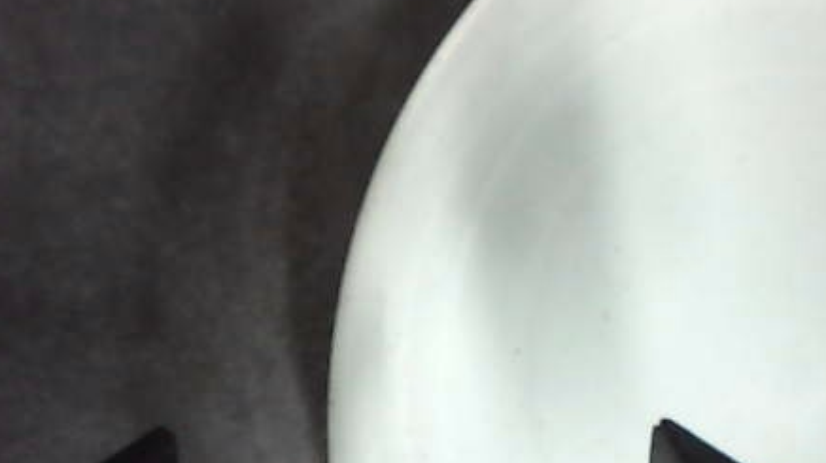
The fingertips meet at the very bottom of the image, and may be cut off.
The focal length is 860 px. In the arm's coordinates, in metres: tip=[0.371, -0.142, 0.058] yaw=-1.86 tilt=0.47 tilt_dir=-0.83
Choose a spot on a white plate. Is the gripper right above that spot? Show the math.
White plate: at (690, 180)
Going straight down, the gripper lands at: (393, 426)
Error right in the image ≈ 0.062 m
Error up in the image ≈ 0.043 m
Image right, in the arm's axes = (cos(yaw), sin(yaw)) = (cos(-1.86), sin(-1.86)) = (-0.285, -0.958)
Image up, in the arm's axes = (-sin(yaw), cos(yaw)) = (0.958, -0.285)
Move = error right · image right + error up · image up = 0.062 · (-0.285, -0.958) + 0.043 · (0.958, -0.285) = (0.024, -0.072) m
Goal = tip + move = (0.371, -0.142) + (0.024, -0.072) = (0.395, -0.214) m
Length of the move = √(0.024² + (-0.072)²) = 0.076 m
Lined up (within 0.02 m)? 0.076 ≥ 0.02, so no
